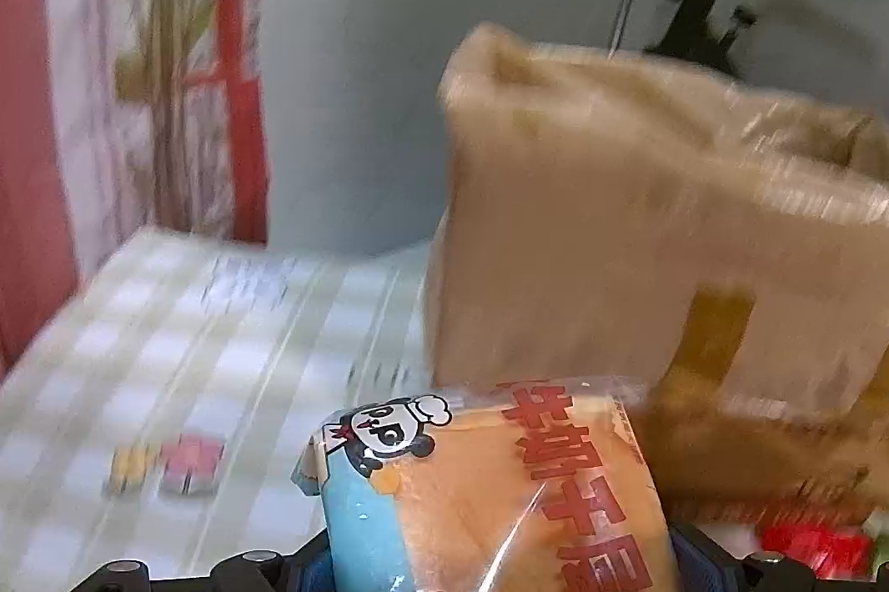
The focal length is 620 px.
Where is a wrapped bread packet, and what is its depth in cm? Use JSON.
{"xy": [515, 549], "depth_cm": 11.9}
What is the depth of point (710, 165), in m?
0.205
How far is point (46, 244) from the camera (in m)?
0.409
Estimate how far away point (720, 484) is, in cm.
32.5
